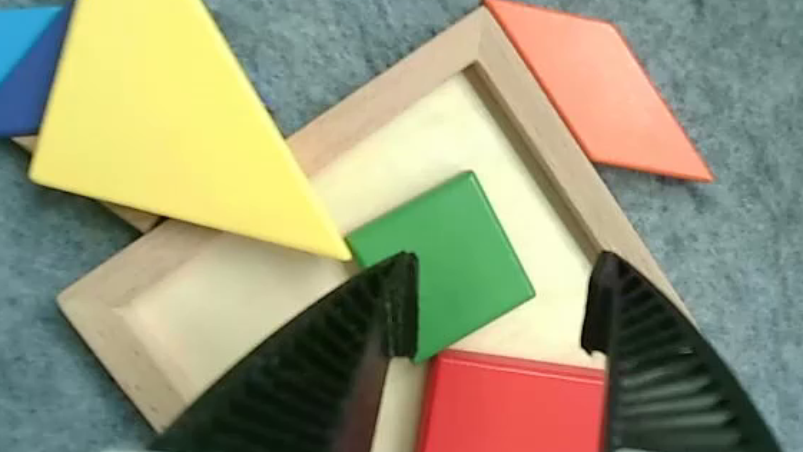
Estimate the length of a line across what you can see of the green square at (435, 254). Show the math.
True span ≈ 3.5 cm
Edges: (407, 202), (476, 329)
Span in pixels = √((476 − 407)² + (329 − 202)²) = 145 px
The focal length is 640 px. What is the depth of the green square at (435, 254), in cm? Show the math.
Depth = focal length × true span / span in pixels = 640 × 3.5 / 145 = 15.4 cm
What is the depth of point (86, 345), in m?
0.152
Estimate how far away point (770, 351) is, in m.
0.182
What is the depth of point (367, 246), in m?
0.152
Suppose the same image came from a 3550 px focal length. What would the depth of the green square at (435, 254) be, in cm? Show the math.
Depth = focal length × true span / span in pixels = 3550 × 3.5 / 145 = 85.7 cm
